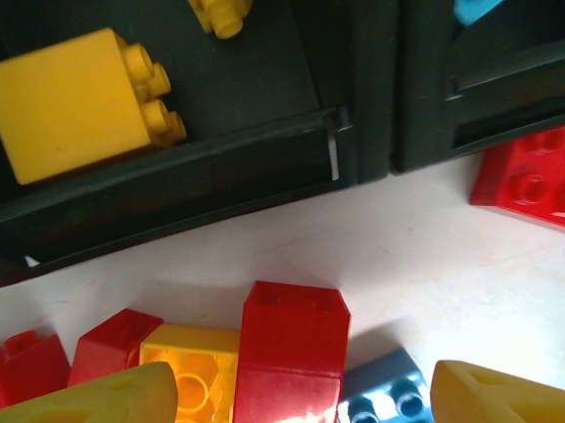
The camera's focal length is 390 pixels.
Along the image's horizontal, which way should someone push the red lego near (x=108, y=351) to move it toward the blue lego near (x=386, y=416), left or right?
right
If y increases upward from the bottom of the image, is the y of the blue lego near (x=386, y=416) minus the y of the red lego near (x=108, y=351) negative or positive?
negative
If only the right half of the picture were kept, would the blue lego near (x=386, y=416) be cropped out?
no
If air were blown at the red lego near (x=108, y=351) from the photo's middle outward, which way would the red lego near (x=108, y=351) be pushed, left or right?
left
